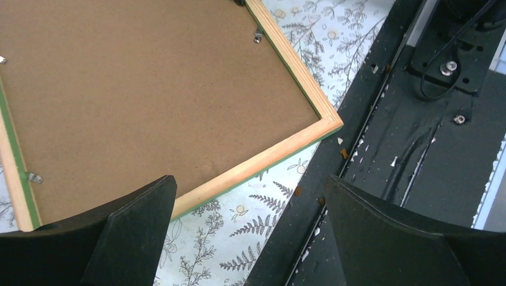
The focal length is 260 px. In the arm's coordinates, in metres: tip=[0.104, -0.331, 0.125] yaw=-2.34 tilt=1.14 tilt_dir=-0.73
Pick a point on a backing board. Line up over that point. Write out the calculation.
Backing board: pixel (148, 95)
Going straight down, the gripper lands at: (261, 193)
Offset right in the image ≈ -0.126 m
Offset up in the image ≈ 0.108 m
Image right, in the arm's axes = (cos(yaw), sin(yaw)) = (cos(-2.34), sin(-2.34)) = (-0.696, -0.718)
Image up, in the arm's axes = (-sin(yaw), cos(yaw)) = (0.718, -0.696)
Move = offset right × image right + offset up × image up = -0.126 × (-0.696, -0.718) + 0.108 × (0.718, -0.696) = (0.165, 0.015) m
New position = tip + move = (0.104, -0.331) + (0.165, 0.015) = (0.269, -0.316) m
Distance to move = √(0.165² + 0.015²) = 0.166 m
Lined up already (within 0.02 m)? 0.166 ≥ 0.02, so no
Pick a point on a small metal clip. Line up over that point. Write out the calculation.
Small metal clip: pixel (34, 178)
Going straight down, the gripper lands at: (261, 193)
Offset right in the image ≈ -0.245 m
Offset up in the image ≈ 0.016 m
Image right, in the arm's axes = (cos(yaw), sin(yaw)) = (cos(-2.34), sin(-2.34)) = (-0.696, -0.718)
Image up, in the arm's axes = (-sin(yaw), cos(yaw)) = (0.718, -0.696)
Move = offset right × image right + offset up × image up = -0.245 × (-0.696, -0.718) + 0.016 × (0.718, -0.696) = (0.182, 0.165) m
New position = tip + move = (0.104, -0.331) + (0.182, 0.165) = (0.286, -0.166) m
Distance to move = √(0.182² + 0.165²) = 0.246 m
Lined up already (within 0.02 m)? 0.246 ≥ 0.02, so no
